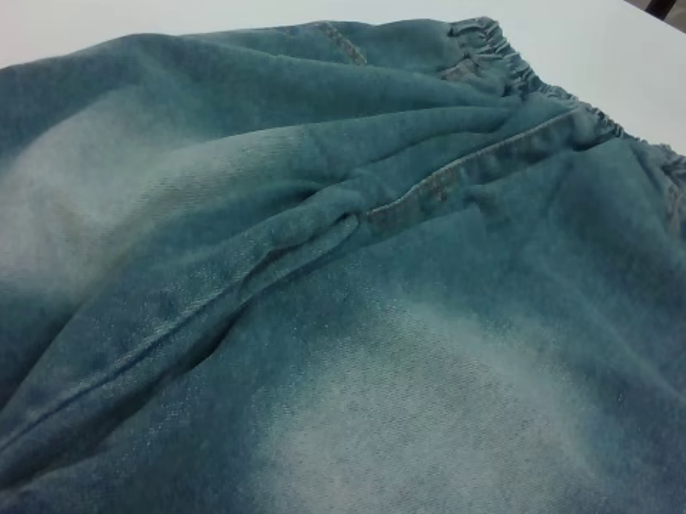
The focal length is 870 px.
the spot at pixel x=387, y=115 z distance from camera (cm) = 42.2
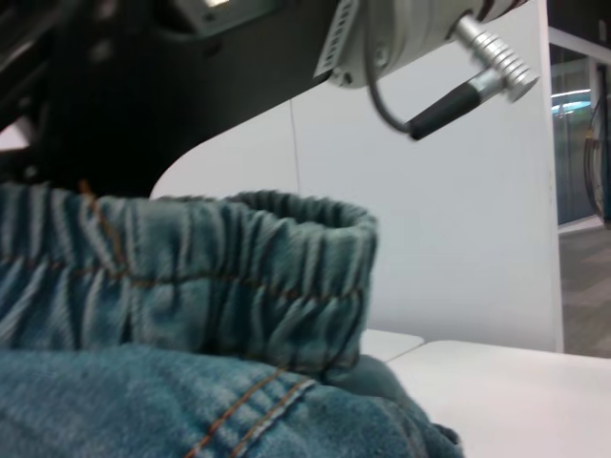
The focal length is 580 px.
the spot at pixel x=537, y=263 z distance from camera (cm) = 70.2
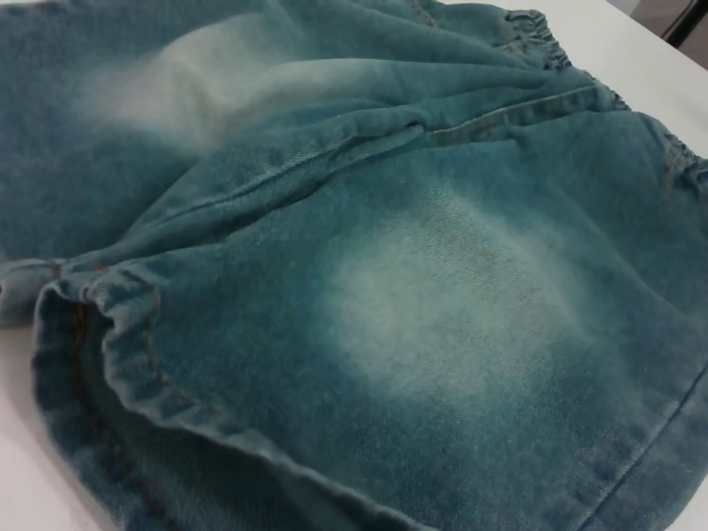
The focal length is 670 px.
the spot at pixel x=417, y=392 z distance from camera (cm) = 24.7
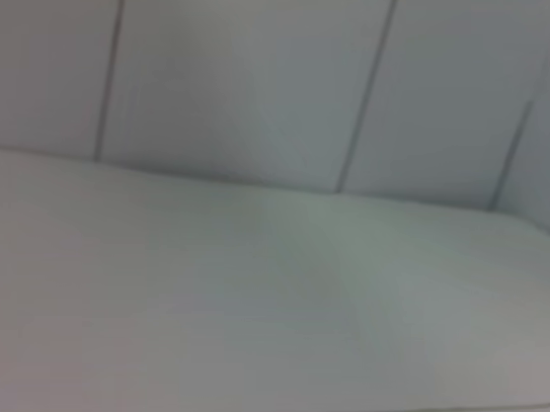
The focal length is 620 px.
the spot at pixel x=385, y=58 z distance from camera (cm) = 101.5
